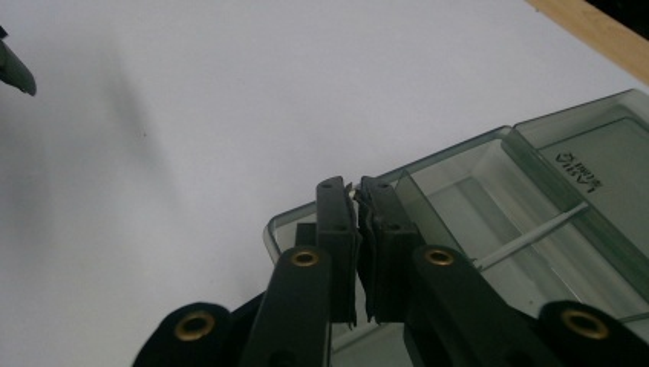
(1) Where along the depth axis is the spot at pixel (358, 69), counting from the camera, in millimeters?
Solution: It's roughly 240 mm from the lens.
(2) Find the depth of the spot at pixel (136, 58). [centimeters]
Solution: It's 23.1 cm away.
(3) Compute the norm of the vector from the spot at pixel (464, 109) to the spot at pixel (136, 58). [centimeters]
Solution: ~22.9 cm
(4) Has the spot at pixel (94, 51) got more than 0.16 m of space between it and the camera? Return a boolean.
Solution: true
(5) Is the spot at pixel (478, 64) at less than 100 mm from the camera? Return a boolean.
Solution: false
